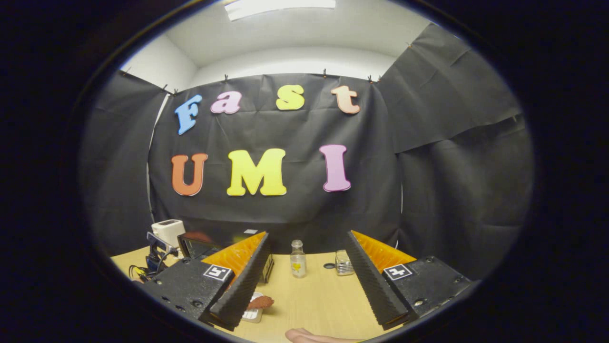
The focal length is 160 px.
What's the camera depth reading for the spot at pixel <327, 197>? approx. 85.5 cm
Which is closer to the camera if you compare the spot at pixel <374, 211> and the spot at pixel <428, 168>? the spot at pixel <428, 168>
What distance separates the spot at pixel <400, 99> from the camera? approx. 74.9 cm
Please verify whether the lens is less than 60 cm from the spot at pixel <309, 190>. no
